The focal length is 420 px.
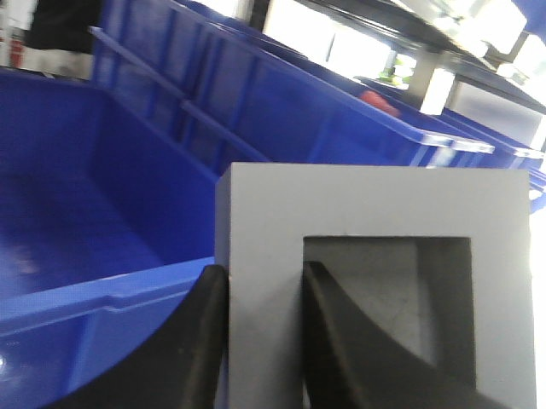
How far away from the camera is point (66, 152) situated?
70.2 centimetres

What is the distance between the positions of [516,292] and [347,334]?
0.052 meters

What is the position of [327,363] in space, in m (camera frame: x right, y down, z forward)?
(0.014, 0.038, 0.091)

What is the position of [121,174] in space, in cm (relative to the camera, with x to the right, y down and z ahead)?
(-22.6, -1.9, 67.7)

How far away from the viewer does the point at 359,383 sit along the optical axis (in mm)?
71

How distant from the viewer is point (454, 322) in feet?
0.357

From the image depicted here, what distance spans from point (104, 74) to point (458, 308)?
1.126 m

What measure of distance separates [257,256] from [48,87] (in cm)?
64.0

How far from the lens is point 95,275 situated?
53.4 centimetres

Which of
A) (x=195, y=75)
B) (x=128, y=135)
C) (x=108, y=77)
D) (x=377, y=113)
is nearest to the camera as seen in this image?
(x=377, y=113)

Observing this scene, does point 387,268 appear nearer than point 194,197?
Yes

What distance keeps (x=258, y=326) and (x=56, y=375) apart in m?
0.262

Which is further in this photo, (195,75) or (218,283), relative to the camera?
(195,75)

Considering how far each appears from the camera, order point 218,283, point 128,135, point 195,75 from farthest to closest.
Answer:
1. point 195,75
2. point 128,135
3. point 218,283

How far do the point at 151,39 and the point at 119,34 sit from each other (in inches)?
5.62

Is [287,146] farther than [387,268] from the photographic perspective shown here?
Yes

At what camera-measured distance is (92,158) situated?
2.399 feet

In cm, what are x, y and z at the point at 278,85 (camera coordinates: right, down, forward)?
(2.7, -16.3, 68.0)

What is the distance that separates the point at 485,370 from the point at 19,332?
0.255m

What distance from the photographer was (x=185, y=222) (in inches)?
22.71

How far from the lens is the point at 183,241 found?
1.904 feet

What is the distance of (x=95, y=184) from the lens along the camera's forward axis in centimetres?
72.7

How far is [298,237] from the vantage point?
0.335ft
